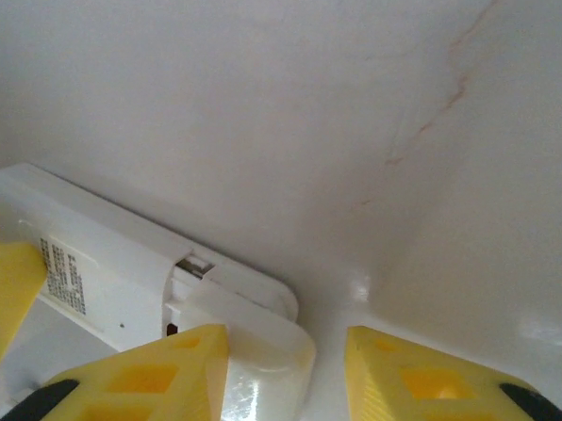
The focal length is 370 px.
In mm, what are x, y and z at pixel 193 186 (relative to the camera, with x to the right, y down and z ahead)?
(-26, -7, 112)

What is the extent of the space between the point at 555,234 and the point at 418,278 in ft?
0.10

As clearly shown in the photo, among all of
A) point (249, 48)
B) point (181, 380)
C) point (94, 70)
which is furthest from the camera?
point (94, 70)

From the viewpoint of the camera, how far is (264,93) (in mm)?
91

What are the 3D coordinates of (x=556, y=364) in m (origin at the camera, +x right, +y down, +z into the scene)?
(0.062, 0.035, 0.082)

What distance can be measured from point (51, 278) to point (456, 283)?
0.440ft

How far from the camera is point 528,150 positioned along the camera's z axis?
71 mm

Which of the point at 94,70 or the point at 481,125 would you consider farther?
the point at 94,70

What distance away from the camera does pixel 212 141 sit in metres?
0.10

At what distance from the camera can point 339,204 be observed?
9.3 centimetres

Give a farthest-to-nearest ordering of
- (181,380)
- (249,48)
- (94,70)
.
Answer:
(94,70)
(249,48)
(181,380)

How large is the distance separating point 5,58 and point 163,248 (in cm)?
9.2

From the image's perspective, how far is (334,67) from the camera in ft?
0.27

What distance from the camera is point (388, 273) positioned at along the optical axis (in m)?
0.09

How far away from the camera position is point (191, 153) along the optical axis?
0.11 meters

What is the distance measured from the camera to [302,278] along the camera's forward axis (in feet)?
0.35

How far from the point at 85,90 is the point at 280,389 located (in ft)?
0.35

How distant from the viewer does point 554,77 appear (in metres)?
0.07

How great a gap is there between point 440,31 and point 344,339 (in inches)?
3.19

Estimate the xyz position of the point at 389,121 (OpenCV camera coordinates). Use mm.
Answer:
(24, -20, 80)

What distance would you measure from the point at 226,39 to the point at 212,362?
0.07 meters

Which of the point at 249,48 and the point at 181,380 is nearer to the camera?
the point at 181,380

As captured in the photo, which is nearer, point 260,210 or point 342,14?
point 342,14
